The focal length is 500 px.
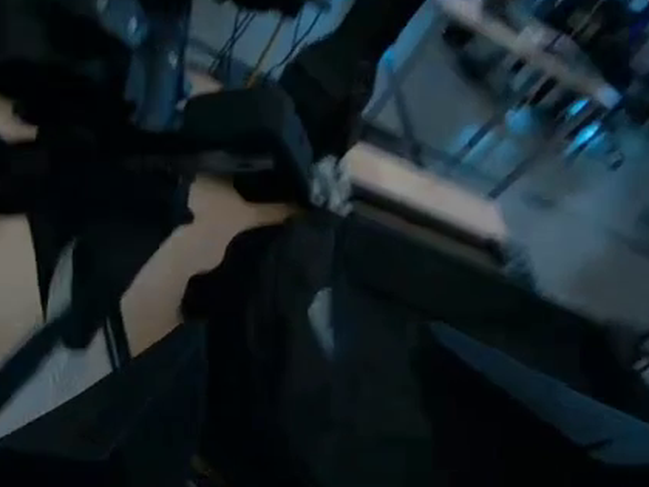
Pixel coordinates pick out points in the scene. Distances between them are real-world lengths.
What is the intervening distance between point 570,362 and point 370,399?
212 mm

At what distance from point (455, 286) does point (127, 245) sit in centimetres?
38.4

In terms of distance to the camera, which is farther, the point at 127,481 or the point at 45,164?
the point at 45,164

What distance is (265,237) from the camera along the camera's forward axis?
375 mm

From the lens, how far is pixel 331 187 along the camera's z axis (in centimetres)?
56.7

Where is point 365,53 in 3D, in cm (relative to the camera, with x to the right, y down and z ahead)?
(3.5, -16.9, 45.7)

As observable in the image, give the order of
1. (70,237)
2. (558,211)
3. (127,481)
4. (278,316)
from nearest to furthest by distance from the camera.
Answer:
(127,481)
(70,237)
(278,316)
(558,211)

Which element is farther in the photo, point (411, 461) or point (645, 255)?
point (645, 255)

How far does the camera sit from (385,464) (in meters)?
0.375

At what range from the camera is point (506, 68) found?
398.9 cm

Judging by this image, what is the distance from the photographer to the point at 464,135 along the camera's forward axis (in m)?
3.309

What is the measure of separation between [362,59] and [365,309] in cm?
22.6

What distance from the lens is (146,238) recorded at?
22.3 cm

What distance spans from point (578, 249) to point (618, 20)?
1761 mm

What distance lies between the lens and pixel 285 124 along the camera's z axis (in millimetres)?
193

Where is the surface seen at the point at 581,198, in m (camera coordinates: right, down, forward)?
(1.765, -0.308, 3.716)

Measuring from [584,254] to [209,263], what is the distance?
10.498 feet

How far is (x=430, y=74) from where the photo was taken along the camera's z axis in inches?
144.55

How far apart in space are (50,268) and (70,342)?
0.033m

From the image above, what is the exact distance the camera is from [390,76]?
3.304 metres

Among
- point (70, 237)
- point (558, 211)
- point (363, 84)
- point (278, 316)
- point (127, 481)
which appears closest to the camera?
point (127, 481)

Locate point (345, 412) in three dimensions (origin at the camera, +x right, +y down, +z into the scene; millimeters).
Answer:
(14, 122, 364)
